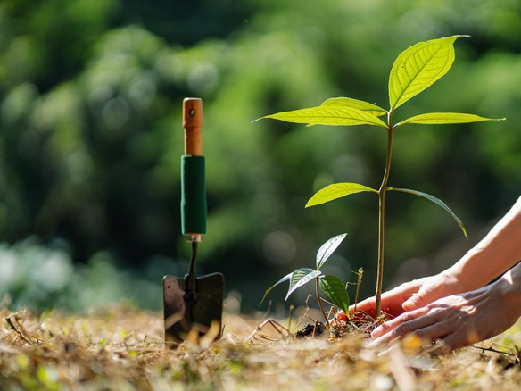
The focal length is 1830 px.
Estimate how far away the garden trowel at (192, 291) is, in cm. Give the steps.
Endpoints: (185, 97), (185, 338)
True size: about 24.2 cm
Size in the image = 338 - 97 = 241 px
Distance from the camera = focal length * true size / size in the image = 1830 * 24.2 / 241 = 183.8 cm
